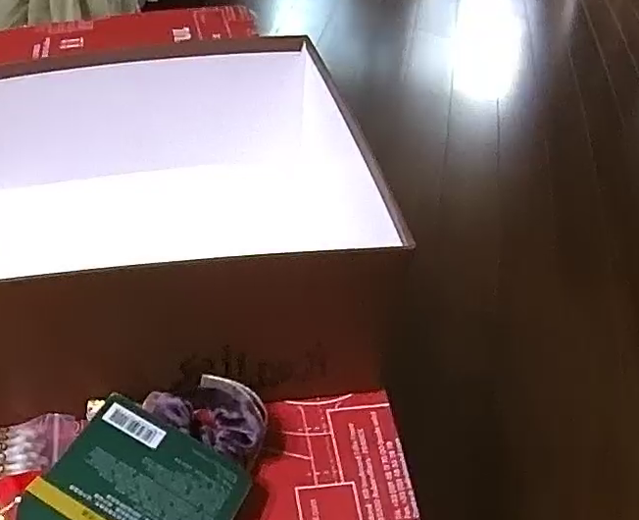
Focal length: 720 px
Q1. Find the brown box. Give the pixel, then the depth in m.
A1. (97, 338), 0.369 m

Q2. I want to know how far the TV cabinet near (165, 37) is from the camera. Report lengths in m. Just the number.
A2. can't see any TV cabinet

Q3. Check: the surface at (356, 26) nearer than 6 m to camera? (Y/N)
A3. Y

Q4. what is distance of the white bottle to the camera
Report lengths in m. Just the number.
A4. not in this picture

Q5. How much more distant from the viewpoint is the surface at (83, 228) than the surface at (371, 363) (m)? Just the number.
A5. 0.109

Q6. In this image, is the purple scrunchie over 0.5 m away from the camera? (Y/N)
A6. N

